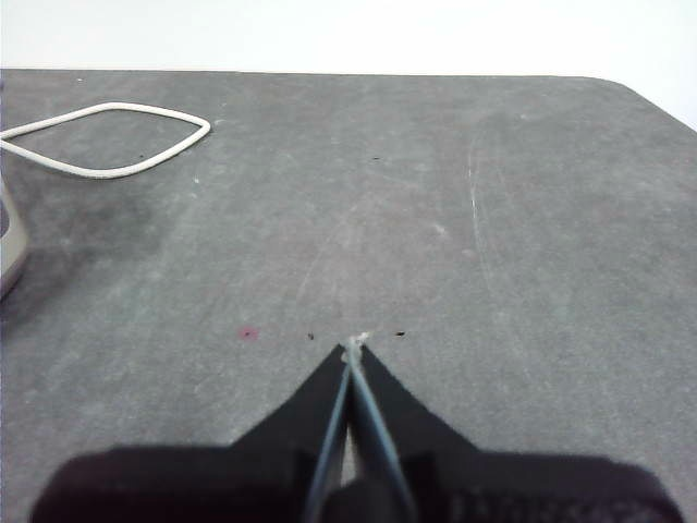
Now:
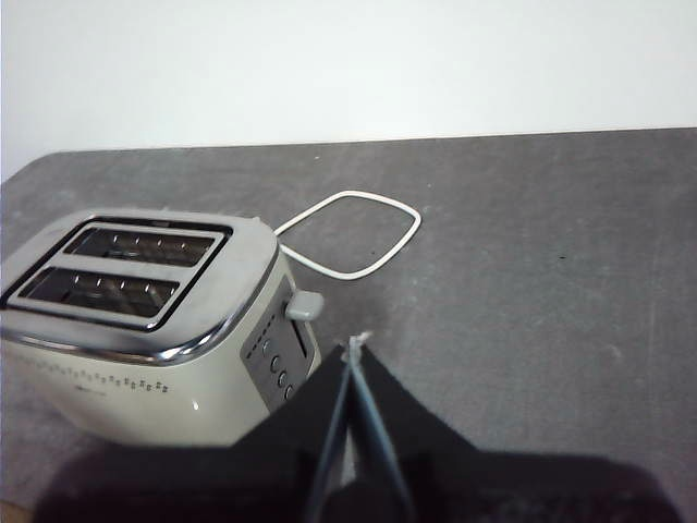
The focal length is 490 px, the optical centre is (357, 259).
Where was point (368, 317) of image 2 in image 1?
[122, 214]
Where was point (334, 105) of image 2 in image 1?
[105, 18]
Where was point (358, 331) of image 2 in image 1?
[105, 229]
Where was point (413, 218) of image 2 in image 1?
[199, 127]
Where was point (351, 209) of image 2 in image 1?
[117, 120]
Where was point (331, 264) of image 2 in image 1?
[78, 164]
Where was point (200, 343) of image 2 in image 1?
out of view
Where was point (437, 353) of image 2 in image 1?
[220, 244]
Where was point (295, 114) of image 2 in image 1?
[52, 29]
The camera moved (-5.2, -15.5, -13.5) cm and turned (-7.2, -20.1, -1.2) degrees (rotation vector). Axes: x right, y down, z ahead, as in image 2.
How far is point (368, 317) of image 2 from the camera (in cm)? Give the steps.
Match in image 1: (122, 214)
Lens distortion: small
With the camera's turn undone = (122, 214) rotated by (7.2, 20.1, 1.2) degrees = (309, 155)
Shift in y = 155 - 317 = -162 px
Pixels from centre = 155 - 259 = -104 px
Depth = (focal length * move down - pixels from centre * move ahead) / shift = (490 * (-15.5) - (-104) * (-13.5)) / (-162) = (-7595 - 1404) / (-162) = -8999 / (-162) = 55.5 cm
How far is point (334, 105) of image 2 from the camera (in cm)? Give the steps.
Match in image 1: (105, 18)
Lens distortion: small
With the camera's turn undone = (105, 18) rotated by (7.2, 20.1, 1.2) degrees = (292, -36)
Shift in y = -36 - 105 = -141 px
Pixels from centre = -36 - 259 = -295 px
Depth = (focal length * move down - pixels from centre * move ahead) / shift = (490 * (-15.5) - (-295) * (-13.5)) / (-141) = (-7595 - 3982.5) / (-141) = -11577.5 / (-141) = 82.1 cm
